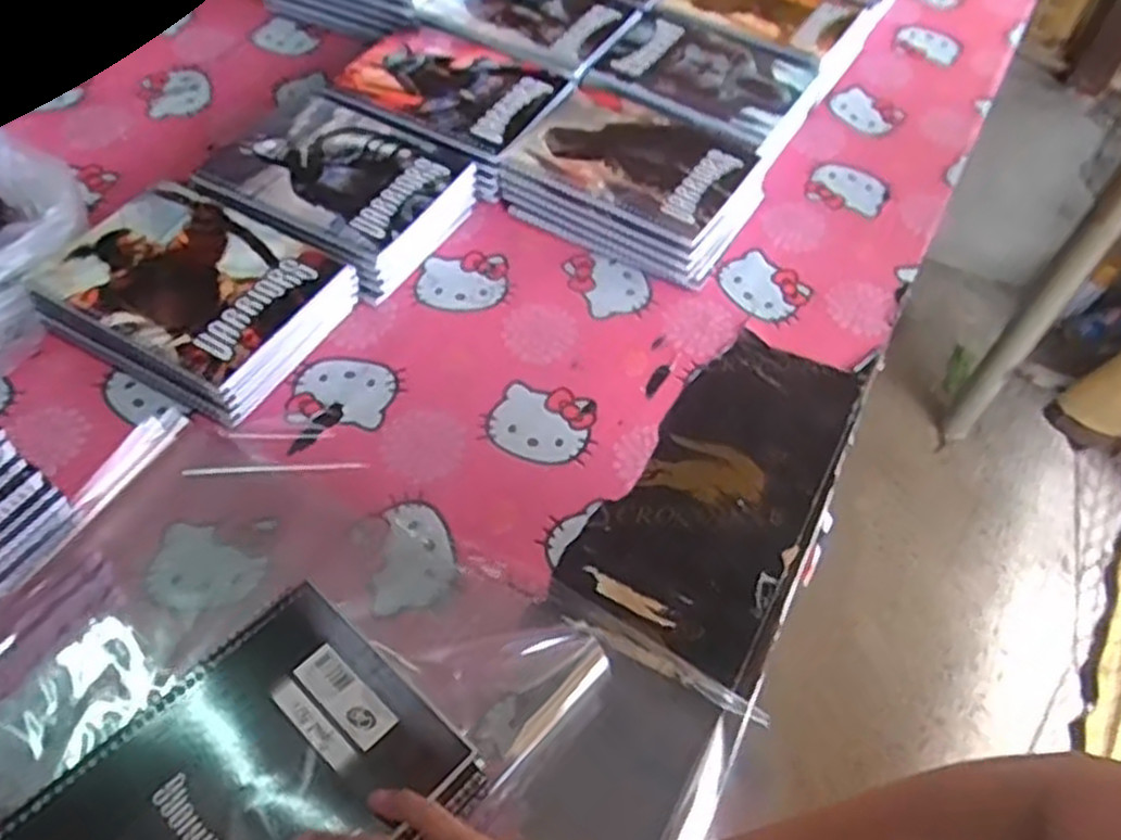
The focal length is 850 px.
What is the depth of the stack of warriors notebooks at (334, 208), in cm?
77.8
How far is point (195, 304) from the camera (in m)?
0.664
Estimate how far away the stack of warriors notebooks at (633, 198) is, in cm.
81.8
